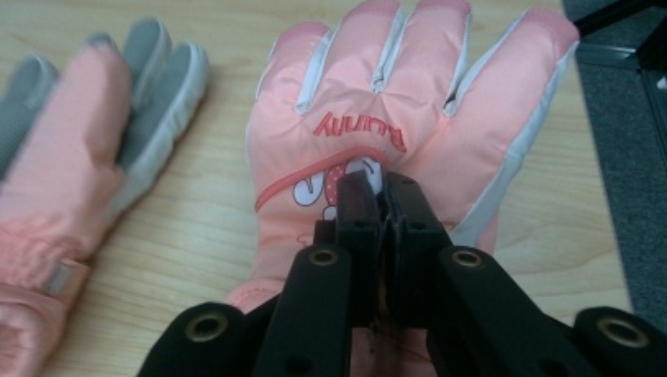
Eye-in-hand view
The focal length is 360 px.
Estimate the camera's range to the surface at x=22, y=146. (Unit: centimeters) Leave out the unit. 18.2
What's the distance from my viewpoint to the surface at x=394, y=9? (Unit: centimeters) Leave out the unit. 15.4
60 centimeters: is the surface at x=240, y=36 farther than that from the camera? No
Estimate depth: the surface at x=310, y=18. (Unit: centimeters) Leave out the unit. 27.0
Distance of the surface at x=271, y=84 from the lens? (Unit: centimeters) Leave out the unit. 15.3
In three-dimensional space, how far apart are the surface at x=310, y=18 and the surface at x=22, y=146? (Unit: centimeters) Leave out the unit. 19.9
